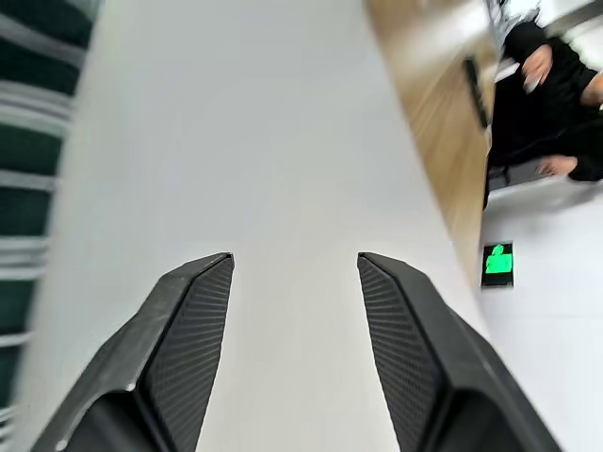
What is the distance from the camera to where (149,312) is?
0.207 ft

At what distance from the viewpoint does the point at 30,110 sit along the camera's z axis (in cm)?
8.0

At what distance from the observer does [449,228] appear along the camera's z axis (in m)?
0.35

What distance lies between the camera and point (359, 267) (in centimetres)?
9.8

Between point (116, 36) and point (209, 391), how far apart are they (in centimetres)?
12.0

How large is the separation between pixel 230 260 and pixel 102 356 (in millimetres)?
48

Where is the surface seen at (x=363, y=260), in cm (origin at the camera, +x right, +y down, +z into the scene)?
(2.1, 0.6, 9.5)

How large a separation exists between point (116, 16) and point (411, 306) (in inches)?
5.21

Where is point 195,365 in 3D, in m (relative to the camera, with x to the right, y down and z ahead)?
(-0.025, 0.030, 0.070)

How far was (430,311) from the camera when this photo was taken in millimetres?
62

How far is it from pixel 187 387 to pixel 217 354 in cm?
2.0

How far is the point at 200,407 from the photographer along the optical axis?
0.07 meters

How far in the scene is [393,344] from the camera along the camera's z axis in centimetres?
7.1

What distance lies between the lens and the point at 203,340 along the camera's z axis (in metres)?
0.08

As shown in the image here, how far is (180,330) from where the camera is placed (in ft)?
0.21

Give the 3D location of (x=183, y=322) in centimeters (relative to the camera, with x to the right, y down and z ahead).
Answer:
(-2.6, 1.8, 6.5)
